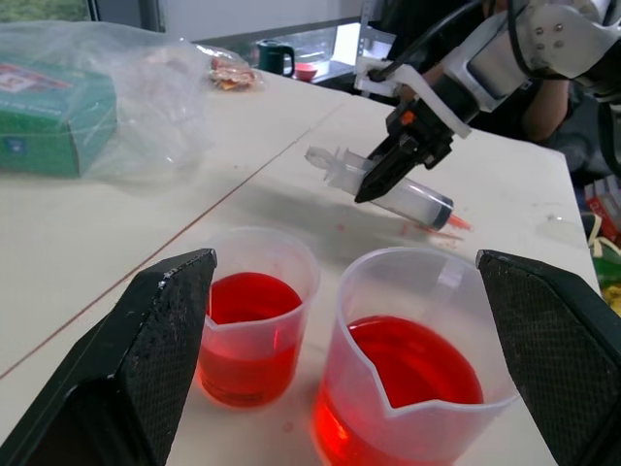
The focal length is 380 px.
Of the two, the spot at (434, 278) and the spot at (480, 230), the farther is the spot at (480, 230).
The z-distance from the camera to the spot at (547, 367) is 7.3cm.
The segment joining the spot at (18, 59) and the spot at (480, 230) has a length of 53.2cm.
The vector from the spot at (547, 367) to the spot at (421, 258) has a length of 14.4cm.
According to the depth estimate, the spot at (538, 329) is 7.6cm from the camera.
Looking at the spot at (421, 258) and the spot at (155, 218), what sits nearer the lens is the spot at (421, 258).
